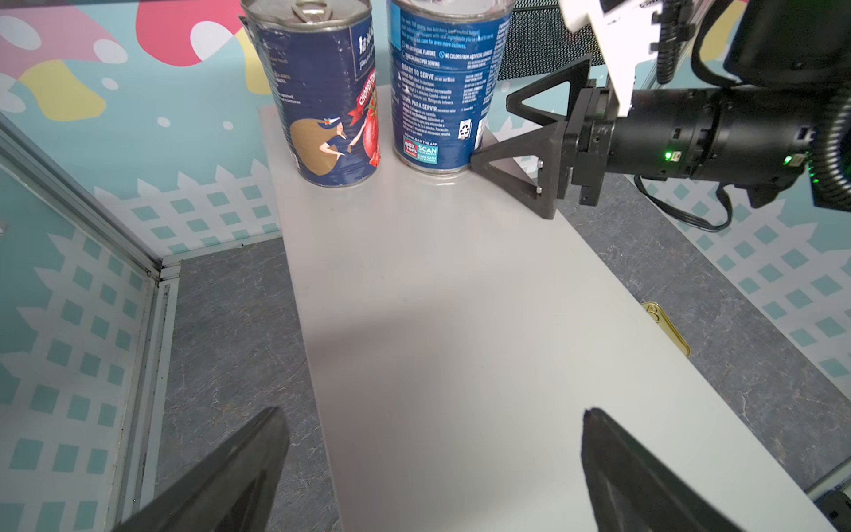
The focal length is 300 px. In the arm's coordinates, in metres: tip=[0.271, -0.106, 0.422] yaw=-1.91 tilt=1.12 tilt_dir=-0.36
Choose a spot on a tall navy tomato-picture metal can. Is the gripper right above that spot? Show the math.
Tall navy tomato-picture metal can: pixel (311, 37)
Where the gripper would land: (421, 453)
Gap right in the picture ~ -0.067 m
Gap up in the picture ~ 0.171 m
Picture right, in the arm's axes = (cos(yaw), sin(yaw)) = (cos(-1.91), sin(-1.91)) = (-0.333, -0.943)
Picture up, in the arm's axes = (-sin(yaw), cos(yaw)) = (0.943, -0.333)
Move = gap right * picture right + gap up * picture up = -0.067 * (-0.333, -0.943) + 0.171 * (0.943, -0.333) = (0.184, 0.006) m
New position = tip + move = (0.271, -0.106) + (0.184, 0.006) = (0.455, -0.100) m
Length of the move = sqrt(0.184**2 + 0.006**2) = 0.184 m
Lined up (within 0.02 m)? 0.184 >= 0.02, so no
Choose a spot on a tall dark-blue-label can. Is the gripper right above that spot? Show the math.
Tall dark-blue-label can: pixel (447, 36)
Where the gripper would land: (421, 453)
Gap right in the picture ~ 0.010 m
Gap up in the picture ~ 0.191 m
Picture right, in the arm's axes = (cos(yaw), sin(yaw)) = (cos(-1.91), sin(-1.91)) = (-0.333, -0.943)
Picture up, in the arm's axes = (-sin(yaw), cos(yaw)) = (0.943, -0.333)
Move = gap right * picture right + gap up * picture up = 0.010 * (-0.333, -0.943) + 0.191 * (0.943, -0.333) = (0.177, -0.073) m
New position = tip + move = (0.271, -0.106) + (0.177, -0.073) = (0.448, -0.179) m
Length of the move = sqrt(0.177**2 + (-0.073)**2) = 0.191 m
Lined up (within 0.02 m)? 0.191 >= 0.02, so no
